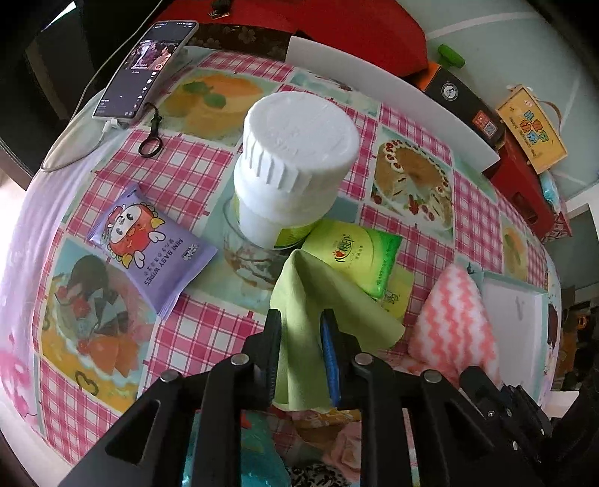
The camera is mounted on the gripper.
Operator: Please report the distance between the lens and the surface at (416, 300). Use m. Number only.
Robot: 0.19
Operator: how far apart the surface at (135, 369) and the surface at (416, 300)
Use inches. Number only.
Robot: 9
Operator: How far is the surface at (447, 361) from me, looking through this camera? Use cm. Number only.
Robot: 14
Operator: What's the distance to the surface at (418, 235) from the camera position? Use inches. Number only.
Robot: 8
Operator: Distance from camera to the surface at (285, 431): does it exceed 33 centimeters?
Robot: no
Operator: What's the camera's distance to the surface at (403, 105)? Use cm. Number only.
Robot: 27
